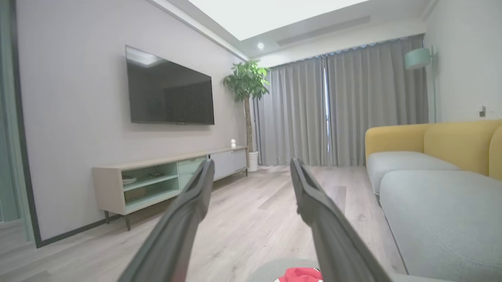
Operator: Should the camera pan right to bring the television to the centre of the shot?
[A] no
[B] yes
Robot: A
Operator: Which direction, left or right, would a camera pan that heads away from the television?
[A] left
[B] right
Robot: B
